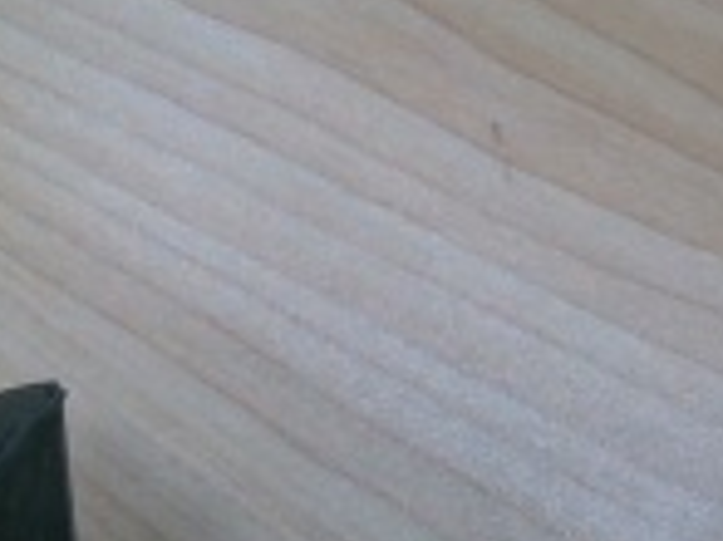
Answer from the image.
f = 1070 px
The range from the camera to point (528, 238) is 0.128 meters.
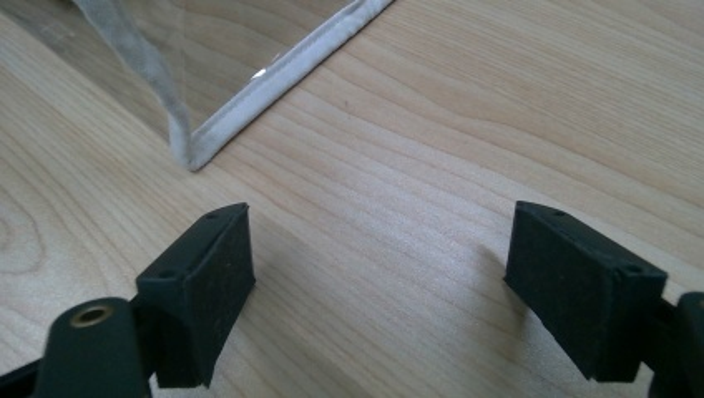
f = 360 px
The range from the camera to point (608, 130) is 0.134 meters.
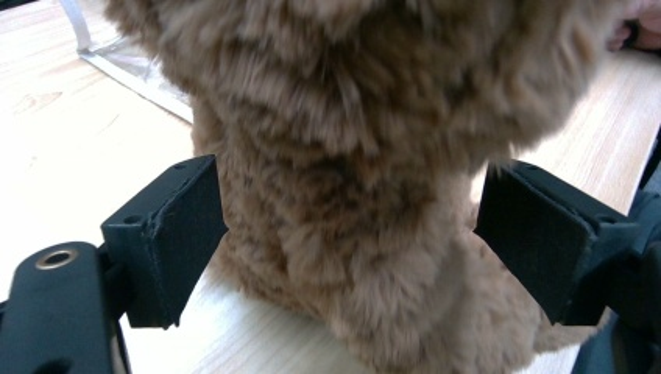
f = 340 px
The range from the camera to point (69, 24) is 0.358 meters.
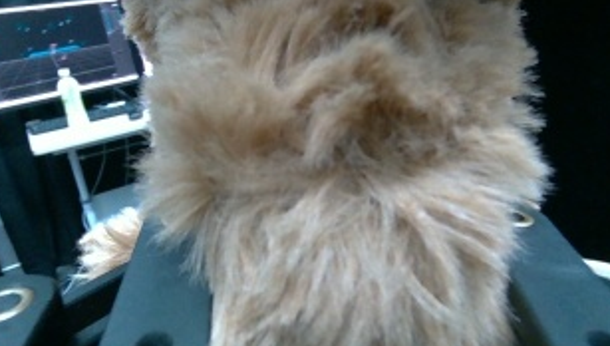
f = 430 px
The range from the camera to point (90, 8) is 1.710 meters.
